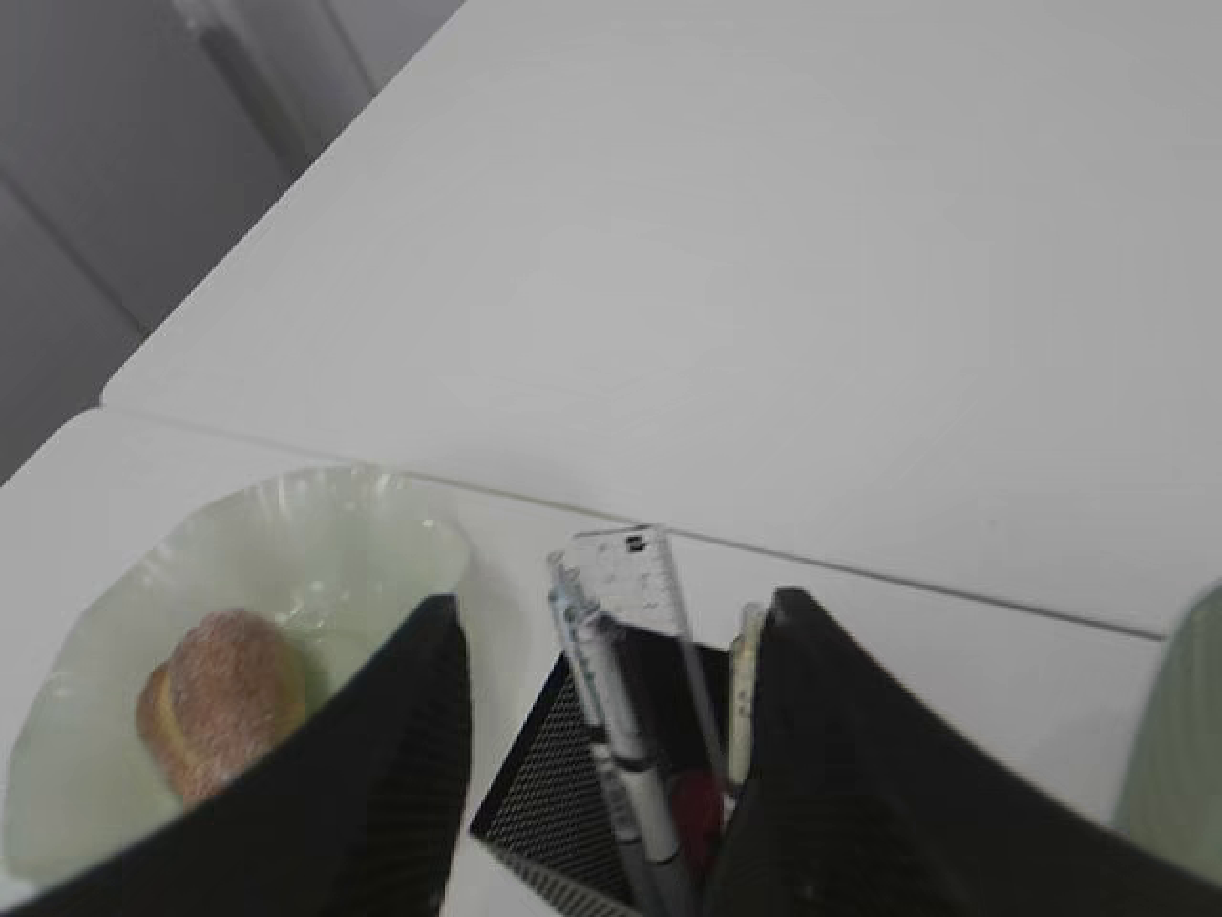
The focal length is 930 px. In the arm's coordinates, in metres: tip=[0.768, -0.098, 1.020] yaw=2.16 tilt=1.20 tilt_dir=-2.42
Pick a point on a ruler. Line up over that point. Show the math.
Ruler: pixel (650, 585)
Where the gripper would land: below the picture
Gap right in the picture ~ -0.025 m
Gap up in the picture ~ 0.088 m
Picture right, in the arm's axes = (cos(yaw), sin(yaw)) = (cos(2.16), sin(2.16)) = (-0.556, 0.831)
Picture up, in the arm's axes = (-sin(yaw), cos(yaw)) = (-0.831, -0.556)
Move = gap right * picture right + gap up * picture up = -0.025 * (-0.556, 0.831) + 0.088 * (-0.831, -0.556) = (-0.059, -0.070) m
New position = tip + move = (0.768, -0.098) + (-0.059, -0.070) = (0.709, -0.168) m
Distance to move = sqrt((-0.059)**2 + (-0.070)**2) = 0.092 m
Lined up before the move (within 0.02 m)? 0.092 >= 0.02, so no
